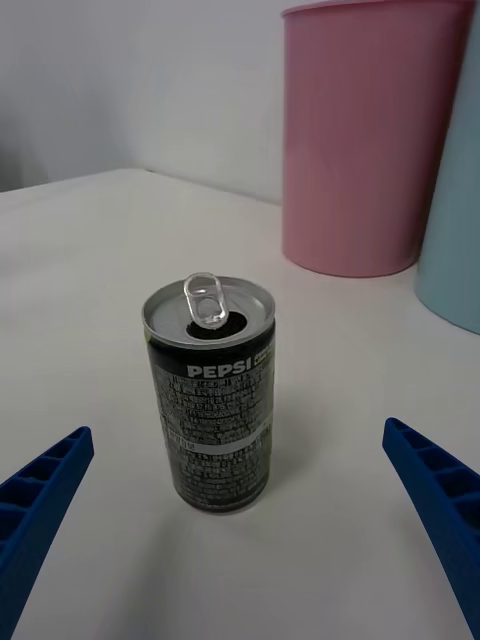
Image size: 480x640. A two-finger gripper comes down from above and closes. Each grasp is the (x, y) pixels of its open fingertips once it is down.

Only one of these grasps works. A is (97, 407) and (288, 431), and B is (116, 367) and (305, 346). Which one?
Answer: B

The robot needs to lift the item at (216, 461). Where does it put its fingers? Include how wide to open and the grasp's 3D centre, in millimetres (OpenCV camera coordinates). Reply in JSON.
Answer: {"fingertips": [[123, 360], [300, 346]], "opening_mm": 74, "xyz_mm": [-10, 12, 164]}

